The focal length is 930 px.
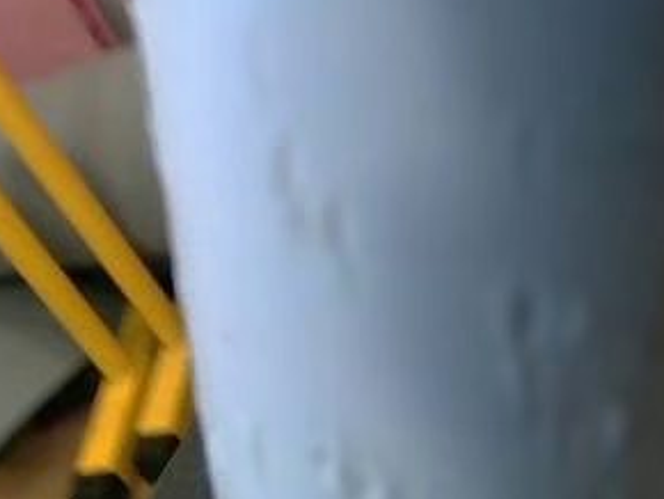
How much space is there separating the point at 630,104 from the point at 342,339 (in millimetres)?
18

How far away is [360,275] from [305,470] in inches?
0.53

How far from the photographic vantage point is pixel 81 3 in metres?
1.135

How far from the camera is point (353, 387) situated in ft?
0.160

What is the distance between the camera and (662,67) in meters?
0.039

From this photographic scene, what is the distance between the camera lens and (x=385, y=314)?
0.046 m

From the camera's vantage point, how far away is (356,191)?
44mm

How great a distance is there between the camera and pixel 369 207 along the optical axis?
0.044m

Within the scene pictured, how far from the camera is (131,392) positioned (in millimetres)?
1145

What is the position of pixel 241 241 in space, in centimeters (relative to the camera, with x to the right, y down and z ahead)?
(-0.5, -0.1, 5.1)

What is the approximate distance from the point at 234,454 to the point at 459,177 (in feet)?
0.082

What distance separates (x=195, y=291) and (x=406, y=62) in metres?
0.023

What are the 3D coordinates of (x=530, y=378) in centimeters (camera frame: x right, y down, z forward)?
(1.0, 0.6, 4.6)

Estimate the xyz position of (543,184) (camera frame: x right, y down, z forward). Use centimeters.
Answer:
(0.9, -0.3, 4.1)

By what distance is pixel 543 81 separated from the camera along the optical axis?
4.1 centimetres

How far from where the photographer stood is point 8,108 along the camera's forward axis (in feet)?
3.068
